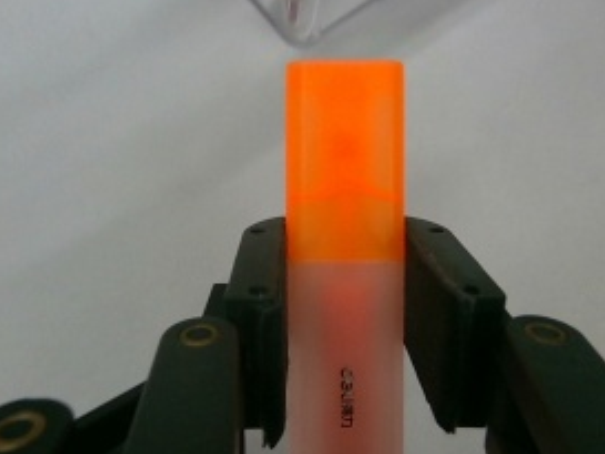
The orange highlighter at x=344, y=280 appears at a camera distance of 84 millimetres.
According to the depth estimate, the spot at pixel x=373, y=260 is 84 millimetres from the camera.
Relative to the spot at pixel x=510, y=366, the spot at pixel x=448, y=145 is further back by 111 millimetres.
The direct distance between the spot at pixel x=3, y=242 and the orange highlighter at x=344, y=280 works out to 128 millimetres.
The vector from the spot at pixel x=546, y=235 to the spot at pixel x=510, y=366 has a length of 122 millimetres.
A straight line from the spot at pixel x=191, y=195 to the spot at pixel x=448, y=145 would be 95 millimetres long.
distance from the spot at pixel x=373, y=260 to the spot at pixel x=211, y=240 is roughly 89 millimetres
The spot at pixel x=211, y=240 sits 162 millimetres from the camera.
